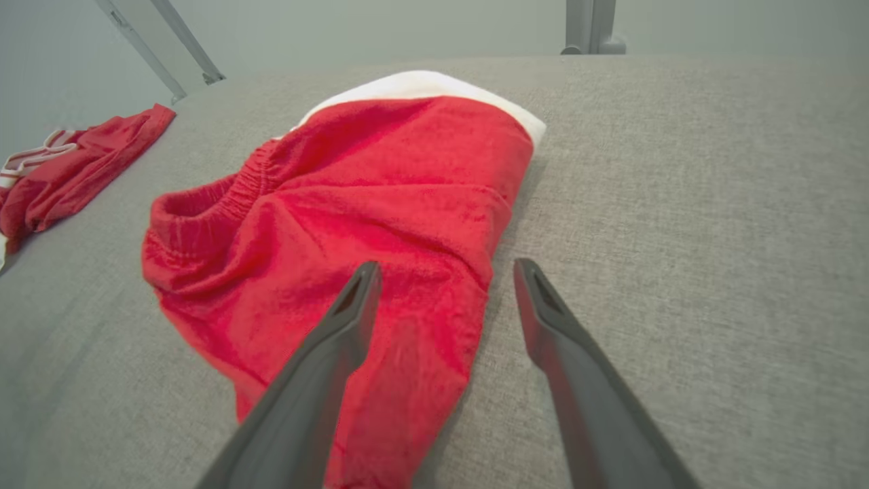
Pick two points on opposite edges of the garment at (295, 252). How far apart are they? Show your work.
True size ≈ 14.0 cm
Opposite edges: (152, 209), (483, 310)
Size in pixels = √((483 − 152)² + (310 − 209)²) = 346 px
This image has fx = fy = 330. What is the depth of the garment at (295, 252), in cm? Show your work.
Depth = focal length × true size ÷ size in pixels = 330 × 14.0 ÷ 346 = 13.4 cm
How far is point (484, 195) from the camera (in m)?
0.13
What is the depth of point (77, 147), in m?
0.35
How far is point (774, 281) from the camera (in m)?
0.12
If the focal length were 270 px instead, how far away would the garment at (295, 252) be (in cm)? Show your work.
Depth = focal length × true size ÷ size in pixels = 270 × 14.0 ÷ 346 = 10.9 cm
